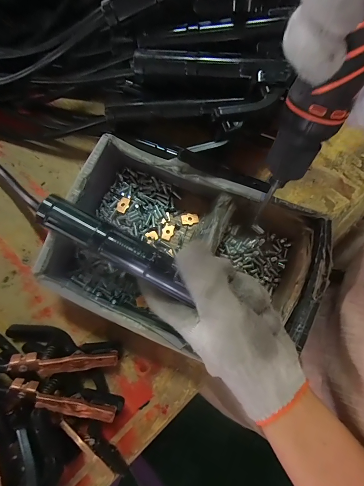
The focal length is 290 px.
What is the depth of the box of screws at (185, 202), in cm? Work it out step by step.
Edges: (48, 232), (308, 332)
True span ≈ 28.9 cm
Apparent span = √((308 - 48)² + (332 - 232)²) = 279 px
Distance = focal length · true span / apparent span = 290 · 28.9 / 279 = 30.0 cm
